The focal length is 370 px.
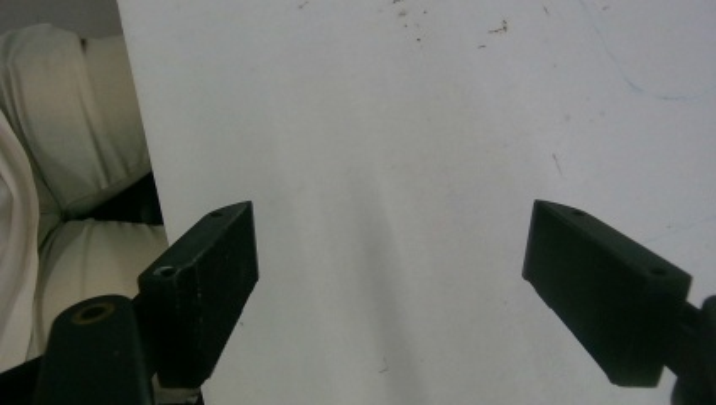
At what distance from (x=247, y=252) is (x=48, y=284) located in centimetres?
34.2

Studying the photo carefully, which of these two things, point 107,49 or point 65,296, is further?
point 107,49

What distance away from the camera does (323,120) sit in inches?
9.03

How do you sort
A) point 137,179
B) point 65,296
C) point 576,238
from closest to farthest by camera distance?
point 576,238
point 65,296
point 137,179

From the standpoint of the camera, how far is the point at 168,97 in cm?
23.6

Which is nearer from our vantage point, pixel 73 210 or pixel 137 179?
pixel 73 210

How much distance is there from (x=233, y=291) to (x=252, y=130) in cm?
16.3

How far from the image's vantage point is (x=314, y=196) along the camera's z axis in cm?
22.0

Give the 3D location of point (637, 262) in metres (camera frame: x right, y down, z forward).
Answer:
(0.053, 0.011, 0.069)

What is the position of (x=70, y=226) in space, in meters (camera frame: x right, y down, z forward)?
(-0.288, 0.025, 0.365)

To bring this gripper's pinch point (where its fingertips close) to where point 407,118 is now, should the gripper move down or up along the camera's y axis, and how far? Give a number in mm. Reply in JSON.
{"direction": "up", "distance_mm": 58}

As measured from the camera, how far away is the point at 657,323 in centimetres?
6.7

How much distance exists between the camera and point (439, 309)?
20.4cm

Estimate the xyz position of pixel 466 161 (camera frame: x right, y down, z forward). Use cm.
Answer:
(6.6, -2.5, 22.1)

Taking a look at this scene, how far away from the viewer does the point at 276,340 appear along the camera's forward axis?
0.668ft

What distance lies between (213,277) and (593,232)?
0.082 meters

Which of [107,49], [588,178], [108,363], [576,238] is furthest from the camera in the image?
[107,49]

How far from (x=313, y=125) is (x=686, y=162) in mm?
226

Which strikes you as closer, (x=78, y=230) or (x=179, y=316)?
(x=179, y=316)

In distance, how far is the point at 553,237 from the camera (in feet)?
0.297

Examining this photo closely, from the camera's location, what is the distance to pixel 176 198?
222 millimetres

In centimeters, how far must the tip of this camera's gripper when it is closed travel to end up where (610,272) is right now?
5.8

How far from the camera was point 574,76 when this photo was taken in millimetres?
231

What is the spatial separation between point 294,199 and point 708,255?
0.239 meters

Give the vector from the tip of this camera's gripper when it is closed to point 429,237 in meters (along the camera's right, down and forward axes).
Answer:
(0.033, 0.014, 0.100)

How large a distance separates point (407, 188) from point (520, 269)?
0.079 meters

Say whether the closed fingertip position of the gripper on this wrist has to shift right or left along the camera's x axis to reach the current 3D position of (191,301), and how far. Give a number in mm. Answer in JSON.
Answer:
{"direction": "left", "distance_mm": 40}
